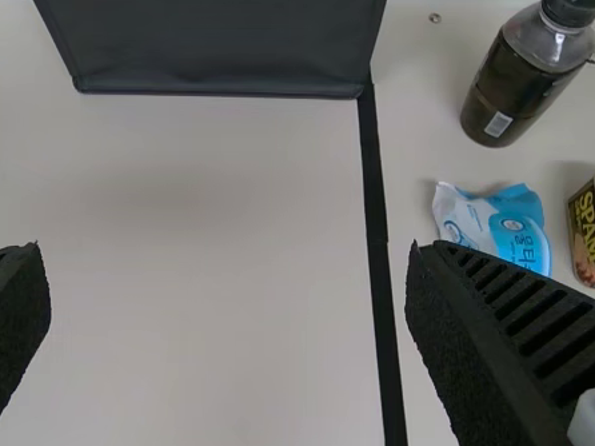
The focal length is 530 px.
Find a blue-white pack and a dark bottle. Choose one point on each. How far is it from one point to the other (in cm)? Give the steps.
Blue-white pack: at (502, 223), depth ≈ 41.5 cm
Dark bottle: at (544, 44), depth ≈ 40.1 cm
Difference in the image plane ≈ 14.1 cm
Depth difference = 41.5 - 40.1 = 1.4 cm
Distance = √(difference in the image plane² + depth difference²) = √(14.1² + 1.4²) = 14.2 cm
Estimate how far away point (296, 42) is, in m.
0.474
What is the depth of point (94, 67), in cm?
50.9
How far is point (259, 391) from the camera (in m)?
0.415
